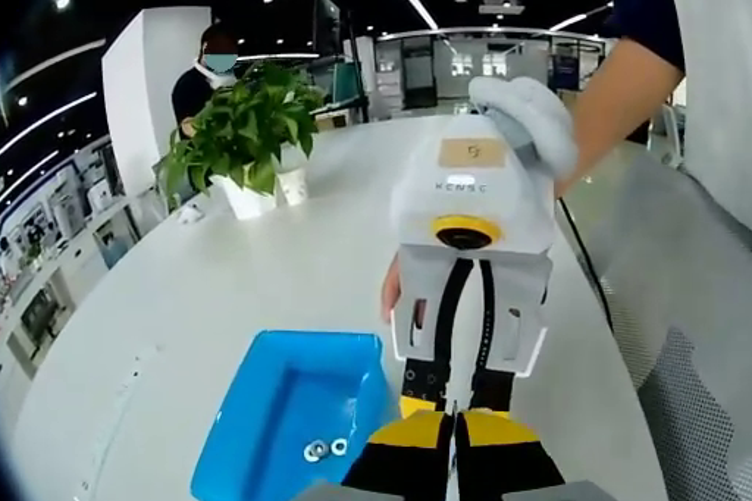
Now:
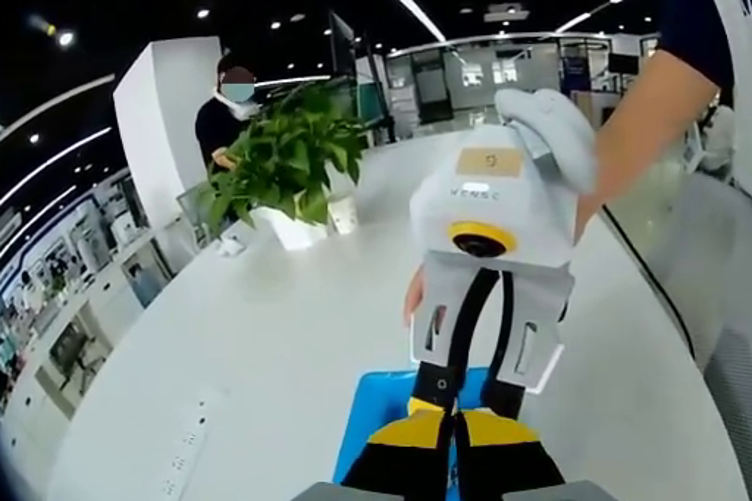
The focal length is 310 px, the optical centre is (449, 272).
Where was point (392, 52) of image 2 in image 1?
[383, 35]
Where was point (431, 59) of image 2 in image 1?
[421, 45]
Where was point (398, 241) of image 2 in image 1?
[339, 215]
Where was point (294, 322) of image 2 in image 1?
[228, 286]
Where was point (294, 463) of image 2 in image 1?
[201, 417]
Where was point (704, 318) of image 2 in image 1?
[640, 314]
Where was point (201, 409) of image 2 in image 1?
[137, 363]
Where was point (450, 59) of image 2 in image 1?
[440, 47]
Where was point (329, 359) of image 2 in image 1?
[249, 322]
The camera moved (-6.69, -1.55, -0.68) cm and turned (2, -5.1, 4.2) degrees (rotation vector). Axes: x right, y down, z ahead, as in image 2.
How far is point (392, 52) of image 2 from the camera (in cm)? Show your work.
Match in image 1: (383, 35)
Lens distortion: too large to triangulate
Estimated depth ≈ 477.9 cm
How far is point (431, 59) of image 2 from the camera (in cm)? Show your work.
Match in image 1: (421, 45)
Lens distortion: too large to triangulate
Estimated depth ≈ 478.7 cm
